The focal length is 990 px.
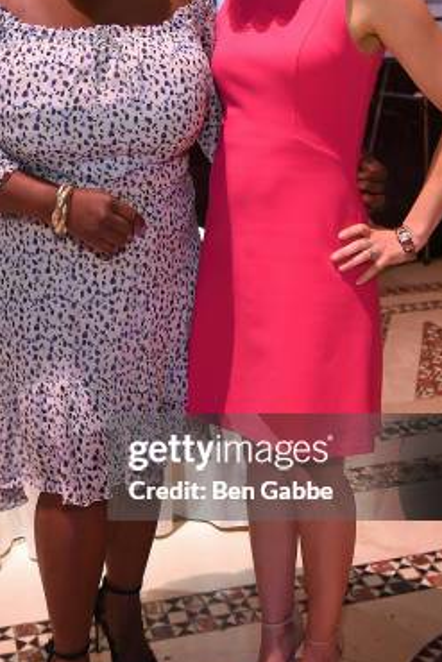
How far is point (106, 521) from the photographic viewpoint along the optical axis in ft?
5.91

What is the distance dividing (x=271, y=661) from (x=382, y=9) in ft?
4.20

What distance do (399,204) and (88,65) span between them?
4449 mm

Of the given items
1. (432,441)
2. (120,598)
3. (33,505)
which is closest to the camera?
(120,598)

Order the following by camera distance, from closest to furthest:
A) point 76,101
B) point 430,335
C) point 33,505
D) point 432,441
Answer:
1. point 76,101
2. point 33,505
3. point 432,441
4. point 430,335

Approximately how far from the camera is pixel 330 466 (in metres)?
1.83

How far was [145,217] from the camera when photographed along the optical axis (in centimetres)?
172

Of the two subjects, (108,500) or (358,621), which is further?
(358,621)

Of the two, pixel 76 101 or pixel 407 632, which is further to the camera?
pixel 407 632

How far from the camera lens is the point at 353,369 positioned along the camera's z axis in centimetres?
176

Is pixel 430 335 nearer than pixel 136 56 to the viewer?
No

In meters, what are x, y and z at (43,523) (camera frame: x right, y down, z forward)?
(-0.31, 0.34, 1.75)

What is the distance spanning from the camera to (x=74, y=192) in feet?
5.23

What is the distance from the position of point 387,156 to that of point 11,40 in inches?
175

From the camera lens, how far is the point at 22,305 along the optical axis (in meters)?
1.70

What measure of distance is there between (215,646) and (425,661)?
0.46m

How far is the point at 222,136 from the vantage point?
5.76 ft

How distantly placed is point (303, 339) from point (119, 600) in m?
0.72

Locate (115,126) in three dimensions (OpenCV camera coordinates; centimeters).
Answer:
(-17, -33, 160)

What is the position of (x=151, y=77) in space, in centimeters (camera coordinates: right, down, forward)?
(-11, -42, 162)

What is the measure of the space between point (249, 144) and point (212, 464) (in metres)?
0.95

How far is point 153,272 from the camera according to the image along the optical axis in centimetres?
175

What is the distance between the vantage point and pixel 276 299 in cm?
173
